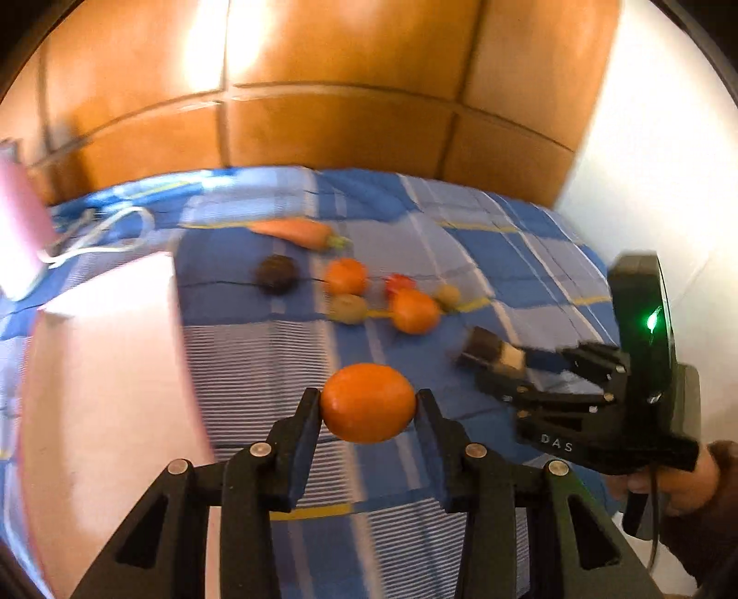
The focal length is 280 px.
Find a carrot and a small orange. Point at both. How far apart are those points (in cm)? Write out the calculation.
Carrot: at (308, 233), depth ≈ 28.5 cm
Small orange: at (367, 402), depth ≈ 10.1 cm
Difference in the image plane ≈ 13.6 cm
Depth difference = 28.5 − 10.1 = 18.4 cm
Straight-line distance = √(difference in the image plane² + depth difference²) = √(13.6² + 18.4²) = 22.9 cm
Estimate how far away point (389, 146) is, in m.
0.421
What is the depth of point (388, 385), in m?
0.105
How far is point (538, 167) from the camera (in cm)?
49.6
